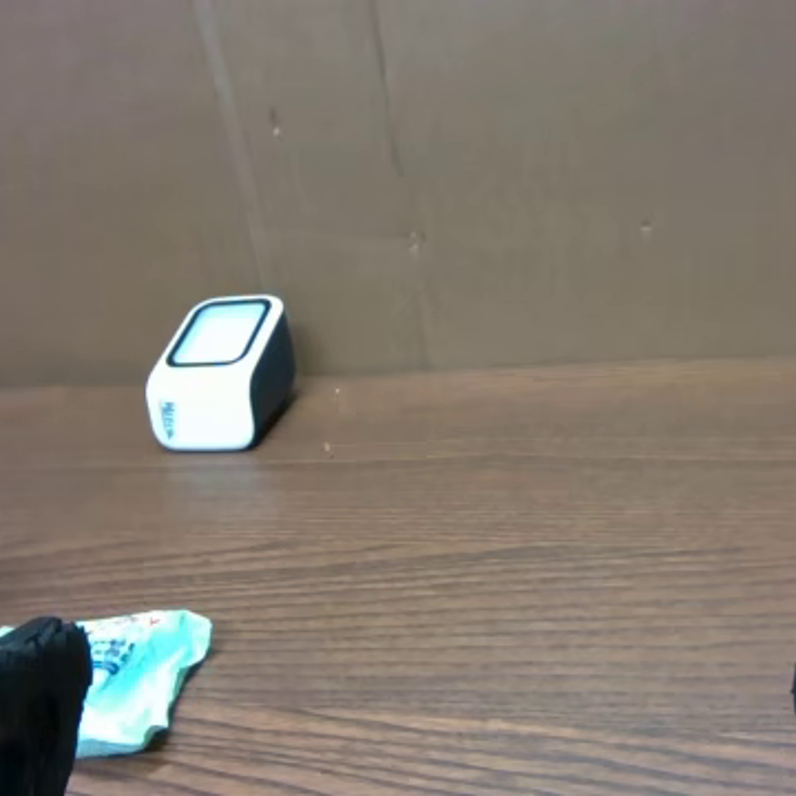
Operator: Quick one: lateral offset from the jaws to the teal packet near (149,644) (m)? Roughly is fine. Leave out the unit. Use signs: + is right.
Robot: -0.15
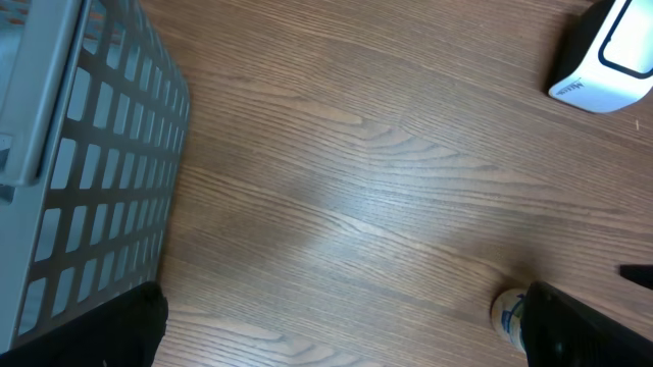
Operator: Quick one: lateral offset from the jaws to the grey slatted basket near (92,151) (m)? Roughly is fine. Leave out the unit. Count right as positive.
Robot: -0.13
